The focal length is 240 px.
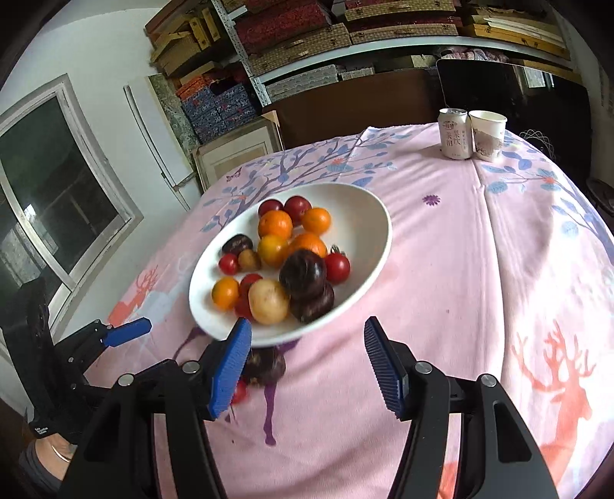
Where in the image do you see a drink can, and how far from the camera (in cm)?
[454,132], 30.9 cm

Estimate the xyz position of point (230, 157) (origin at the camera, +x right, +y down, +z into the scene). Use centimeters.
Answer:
(-47.2, -63.1, 127.8)

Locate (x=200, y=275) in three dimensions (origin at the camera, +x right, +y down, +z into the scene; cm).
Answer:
(-14.9, 1.9, 30.0)

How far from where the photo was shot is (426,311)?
7.36 inches

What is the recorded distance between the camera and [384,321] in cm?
19.7

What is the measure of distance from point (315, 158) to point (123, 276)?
1179 millimetres

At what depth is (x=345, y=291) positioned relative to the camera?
0.716ft

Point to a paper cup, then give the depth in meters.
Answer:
[487, 134], 0.270 meters

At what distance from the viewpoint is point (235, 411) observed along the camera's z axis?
0.177m

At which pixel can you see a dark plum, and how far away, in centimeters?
[264,364], 18.4 centimeters

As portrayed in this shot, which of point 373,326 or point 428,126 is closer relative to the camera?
point 373,326

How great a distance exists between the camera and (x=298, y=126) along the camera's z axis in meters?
1.116

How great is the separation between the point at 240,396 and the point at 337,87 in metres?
1.243

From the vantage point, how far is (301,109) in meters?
1.057

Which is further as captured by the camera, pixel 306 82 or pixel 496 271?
pixel 306 82

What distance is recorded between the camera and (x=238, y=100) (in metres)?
1.156

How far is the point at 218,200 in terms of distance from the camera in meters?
0.550

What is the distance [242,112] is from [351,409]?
1.542 meters

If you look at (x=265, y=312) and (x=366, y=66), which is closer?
(x=265, y=312)

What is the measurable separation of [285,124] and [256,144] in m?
0.202
